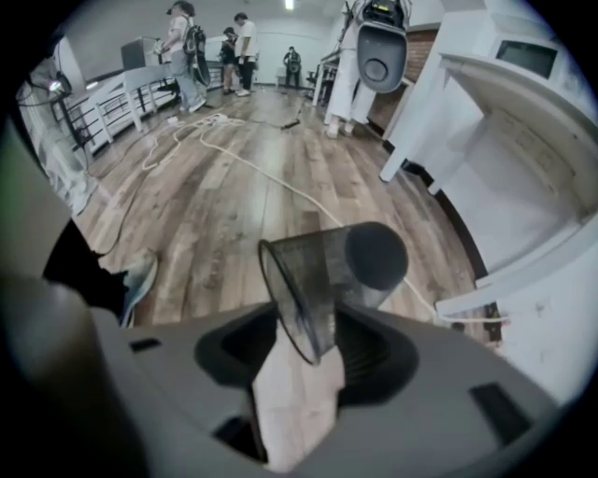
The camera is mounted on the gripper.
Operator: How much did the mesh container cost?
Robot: The photo can't show what the mesh container cost.
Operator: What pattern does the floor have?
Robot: Wood-grain planks
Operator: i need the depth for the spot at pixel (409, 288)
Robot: 16.3 inches
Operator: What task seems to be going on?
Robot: The gripper seems to be holding or moving a dark mesh cup-shaped container.
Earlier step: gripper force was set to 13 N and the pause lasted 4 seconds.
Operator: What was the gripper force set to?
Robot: The gripper force was set to 13 N.
